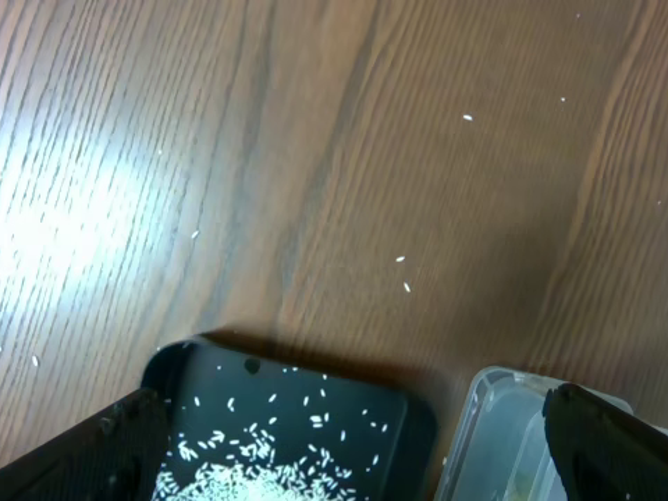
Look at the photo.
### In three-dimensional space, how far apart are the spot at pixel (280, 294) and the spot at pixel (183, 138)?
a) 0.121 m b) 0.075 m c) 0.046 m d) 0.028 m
a) 0.121 m

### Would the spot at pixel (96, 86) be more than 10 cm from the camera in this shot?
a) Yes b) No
a) Yes

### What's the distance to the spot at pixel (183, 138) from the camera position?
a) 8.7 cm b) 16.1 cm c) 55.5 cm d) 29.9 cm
d) 29.9 cm

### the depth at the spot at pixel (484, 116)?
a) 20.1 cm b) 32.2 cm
b) 32.2 cm

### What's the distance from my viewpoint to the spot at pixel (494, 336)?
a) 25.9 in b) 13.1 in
b) 13.1 in

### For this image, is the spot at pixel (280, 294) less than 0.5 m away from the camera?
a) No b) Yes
b) Yes

